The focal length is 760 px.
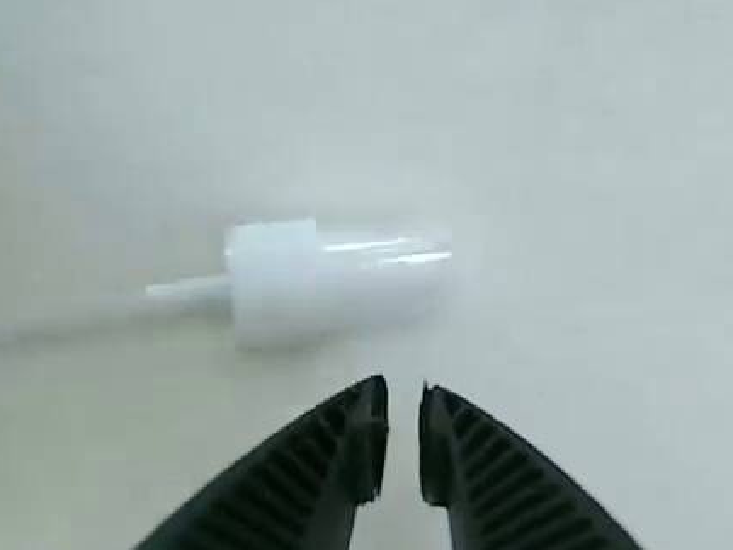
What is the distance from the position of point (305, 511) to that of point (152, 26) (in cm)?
11.4

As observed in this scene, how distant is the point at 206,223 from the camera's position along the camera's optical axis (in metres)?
0.171

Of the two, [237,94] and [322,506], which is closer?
[322,506]

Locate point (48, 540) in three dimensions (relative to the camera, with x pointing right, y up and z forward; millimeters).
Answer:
(-72, -61, 180)

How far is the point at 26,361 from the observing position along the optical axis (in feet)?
0.578

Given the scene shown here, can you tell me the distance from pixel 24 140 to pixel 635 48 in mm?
134

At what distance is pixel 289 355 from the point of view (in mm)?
173

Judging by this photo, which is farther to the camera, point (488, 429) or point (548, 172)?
point (548, 172)

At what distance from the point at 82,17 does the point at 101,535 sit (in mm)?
113

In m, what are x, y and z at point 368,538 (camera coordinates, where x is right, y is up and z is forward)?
(0.000, -0.061, 0.176)

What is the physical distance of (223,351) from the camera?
0.174 metres

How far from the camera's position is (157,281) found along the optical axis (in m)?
0.174

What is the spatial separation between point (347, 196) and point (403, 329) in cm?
3.2

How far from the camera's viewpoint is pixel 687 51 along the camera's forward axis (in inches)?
6.95

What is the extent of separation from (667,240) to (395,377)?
2.83 inches

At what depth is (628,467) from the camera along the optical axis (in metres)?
0.175

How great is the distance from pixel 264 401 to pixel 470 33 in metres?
0.092

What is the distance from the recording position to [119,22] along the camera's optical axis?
17.1cm

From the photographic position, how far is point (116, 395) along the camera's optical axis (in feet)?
0.576

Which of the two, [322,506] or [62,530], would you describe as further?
[62,530]

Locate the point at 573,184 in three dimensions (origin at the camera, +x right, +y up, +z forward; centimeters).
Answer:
(4.6, 2.0, 17.0)
